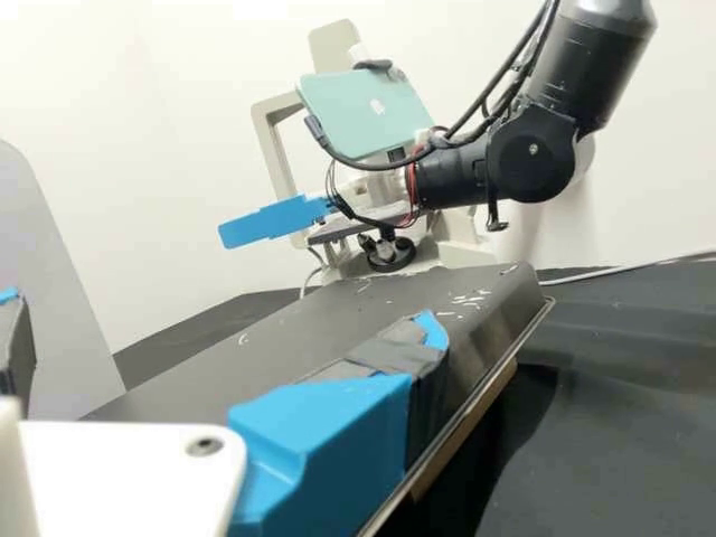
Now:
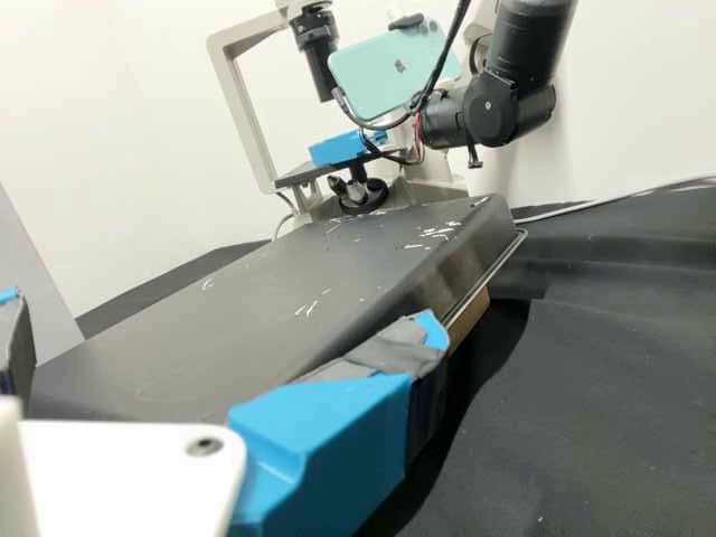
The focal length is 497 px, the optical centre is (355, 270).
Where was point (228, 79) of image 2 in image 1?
[268, 143]
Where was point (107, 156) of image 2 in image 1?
[147, 205]
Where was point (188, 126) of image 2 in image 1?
[224, 180]
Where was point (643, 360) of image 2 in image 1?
[673, 437]
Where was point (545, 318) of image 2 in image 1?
[573, 387]
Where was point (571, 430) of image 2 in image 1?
[602, 505]
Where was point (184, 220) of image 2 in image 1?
[213, 267]
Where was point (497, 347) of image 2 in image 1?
[525, 414]
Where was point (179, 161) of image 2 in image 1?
[213, 211]
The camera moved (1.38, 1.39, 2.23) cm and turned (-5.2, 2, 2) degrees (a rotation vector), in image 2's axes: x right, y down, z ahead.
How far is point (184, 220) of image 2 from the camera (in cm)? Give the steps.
Same point in image 1: (213, 267)
Lens distortion: small
Corrected for the turn = (213, 267) rotated by (5.2, -2, -2) degrees = (193, 227)
Disparity in x = 193 - 184 = 9 px, too small to triangulate
Depth ≈ 125.5 cm
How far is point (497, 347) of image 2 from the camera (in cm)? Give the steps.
Same point in image 1: (525, 414)
Lens distortion: small
Corrected for the turn = (525, 414) rotated by (5.2, -2, -2) degrees = (506, 359)
Disparity in y = 359 - 347 = 12 px
Pixels from centre = 359 - 270 = 89 px
Depth = (focal length · move down - pixels from centre · move ahead) / disparity = (497 · 1.39 - 89 · 2.23) / 12 = (690.83 - 198.47) / 12 = 492.36 / 12 = 41.0 cm
